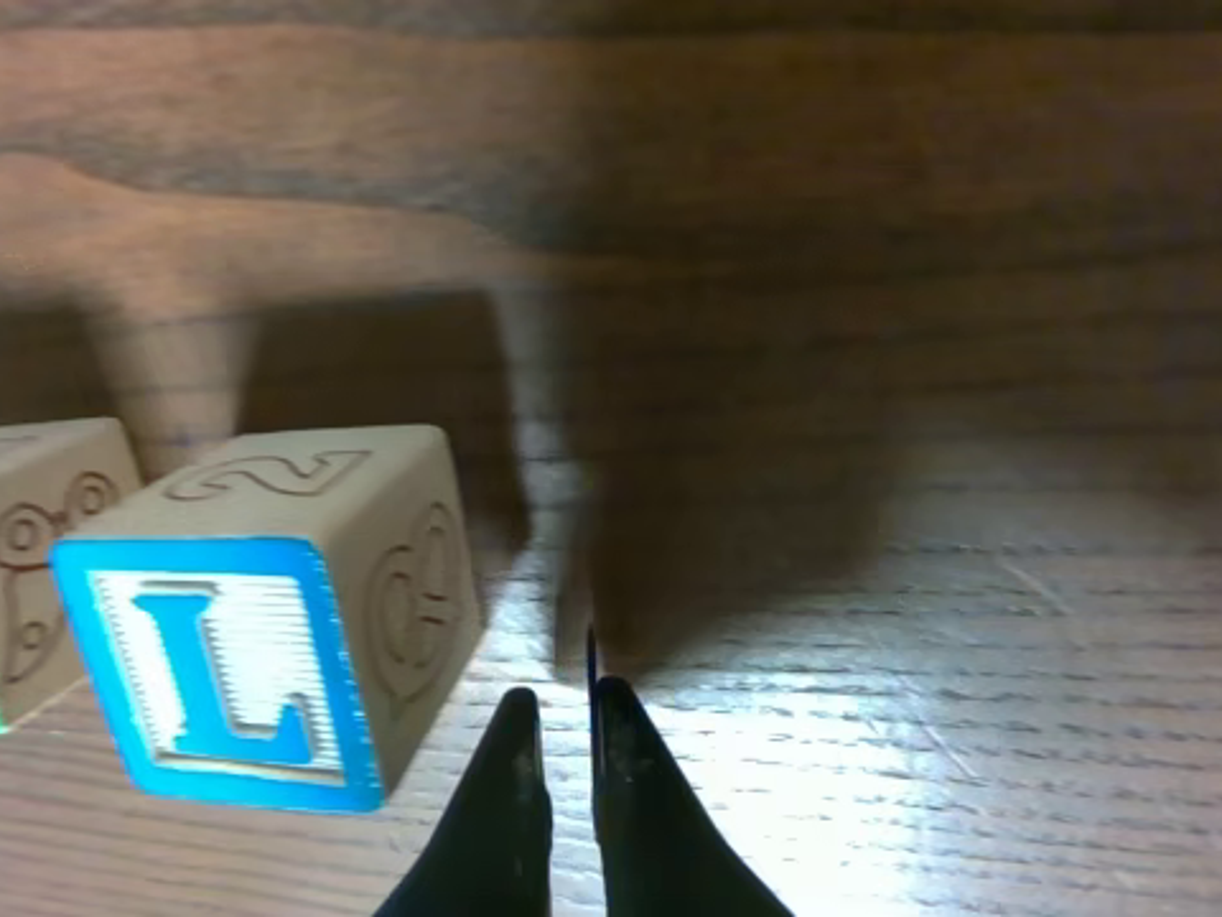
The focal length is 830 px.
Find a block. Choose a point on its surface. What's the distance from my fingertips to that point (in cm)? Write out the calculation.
Where the fingertips would meet: at (542, 758), depth ≈ 9.5 cm
Block: at (266, 587), depth ≈ 7.3 cm
Ahead = object depth − fingertip depth = 7.3 − 9.5 = -2.2 cm
Right of the fingertips ≈ -2.4 cm
Down from the fingertips ≈ -2.3 cm
Straight-line distance = √(ahead² + right² + down²) = √((-2.2)² + (-2.4)² + (-2.3)²) = 4.0 cm
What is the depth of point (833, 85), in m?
0.075
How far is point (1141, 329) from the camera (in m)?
0.075
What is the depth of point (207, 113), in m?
0.091
